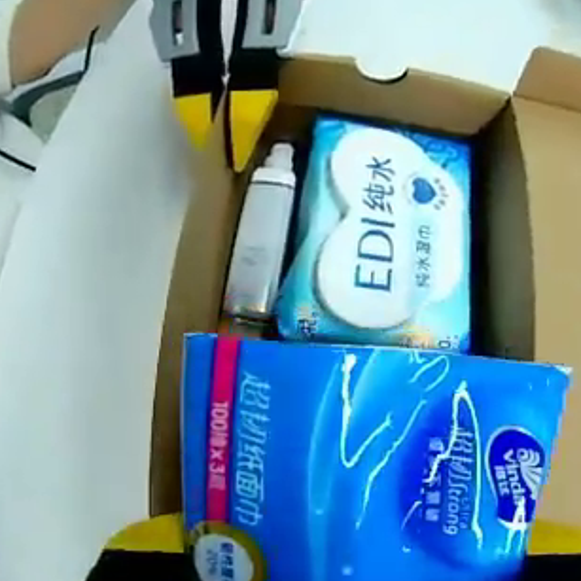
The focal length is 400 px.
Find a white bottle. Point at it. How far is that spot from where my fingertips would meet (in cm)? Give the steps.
Where the fingertips would meet: at (370, 504), depth ≈ 12.8 cm
White bottle: at (258, 239), depth ≈ 21.0 cm
Ahead = object depth - fingertip depth = 21.0 - 12.8 = 8.2 cm
Right of the fingertips ≈ -5.4 cm
Down from the fingertips ≈ -11.1 cm
Distance = √(ahead² + right² + down²) = √(8.2² + (-5.4)² + (-11.1)²) = 14.8 cm
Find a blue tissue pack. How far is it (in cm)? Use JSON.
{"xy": [366, 523], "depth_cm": 7.1}
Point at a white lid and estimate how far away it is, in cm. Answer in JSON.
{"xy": [388, 239], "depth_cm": 18.7}
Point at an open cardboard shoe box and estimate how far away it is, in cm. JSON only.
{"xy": [199, 288], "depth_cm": 17.7}
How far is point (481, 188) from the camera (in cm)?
22.0
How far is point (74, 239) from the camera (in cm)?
23.4
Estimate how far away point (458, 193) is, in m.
0.198
